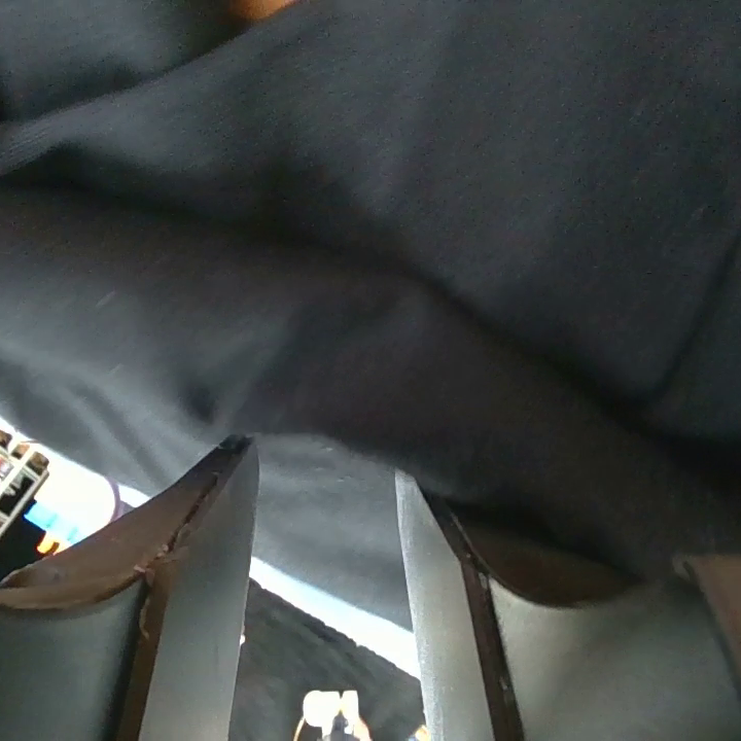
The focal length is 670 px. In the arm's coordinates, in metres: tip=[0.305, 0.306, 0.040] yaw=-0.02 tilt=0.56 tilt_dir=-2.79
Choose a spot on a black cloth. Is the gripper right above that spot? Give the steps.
Black cloth: pixel (442, 238)
Where the gripper would land: (323, 444)
Error right in the image ≈ 0.014 m
Error up in the image ≈ 0.066 m
Image right, in the arm's axes = (cos(yaw), sin(yaw)) = (cos(-0.02), sin(-0.02)) = (1.000, -0.020)
Image up, in the arm's axes = (-sin(yaw), cos(yaw)) = (0.020, 1.000)
Move = error right * image right + error up * image up = 0.014 * (1.000, -0.020) + 0.066 * (0.020, 1.000) = (0.015, 0.066) m
Goal = tip + move = (0.305, 0.306) + (0.015, 0.066) = (0.320, 0.372) m
Distance to move = sqrt(0.015^2 + 0.066^2) = 0.068 m
Lined up (within 0.02 m)? 0.068 >= 0.02, so no
